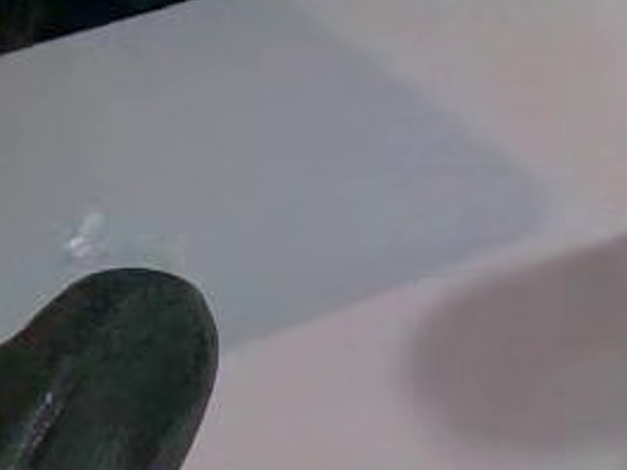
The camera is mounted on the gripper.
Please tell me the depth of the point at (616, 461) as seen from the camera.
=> It's 243 mm away.
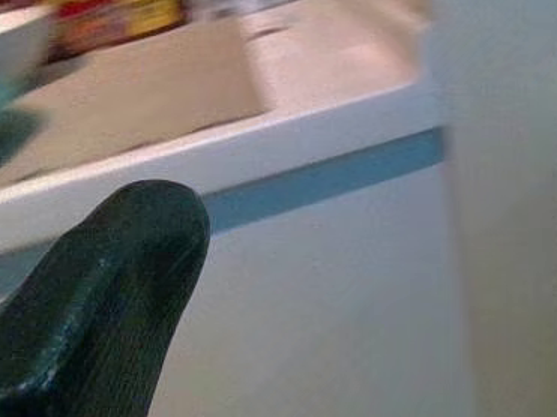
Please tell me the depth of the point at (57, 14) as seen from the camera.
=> It's 631 mm away.
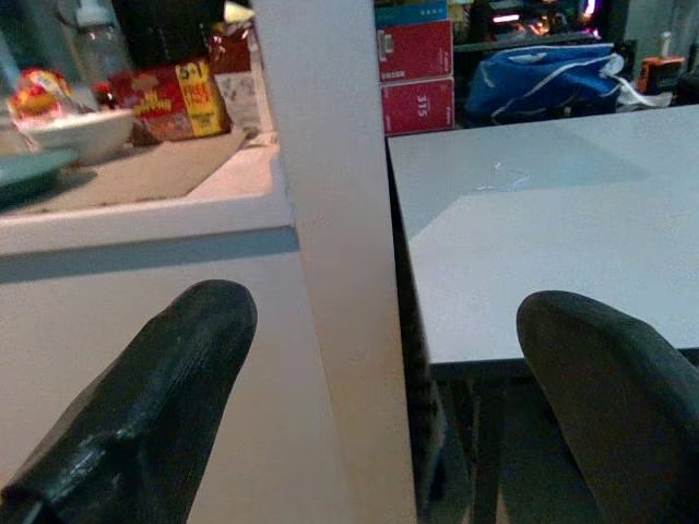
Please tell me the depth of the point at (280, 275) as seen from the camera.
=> It's 447 mm away.
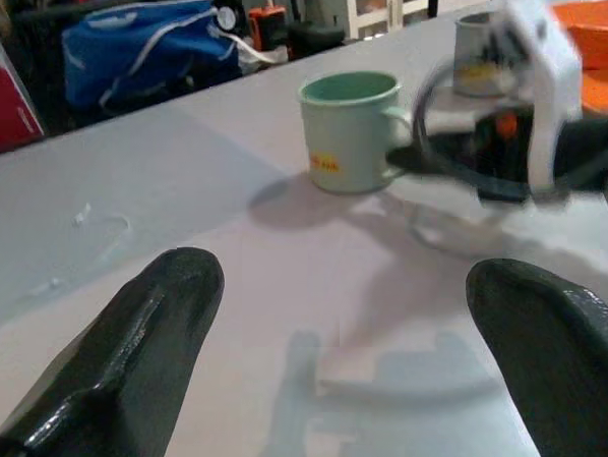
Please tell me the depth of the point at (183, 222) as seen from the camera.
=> It's 344 mm away.
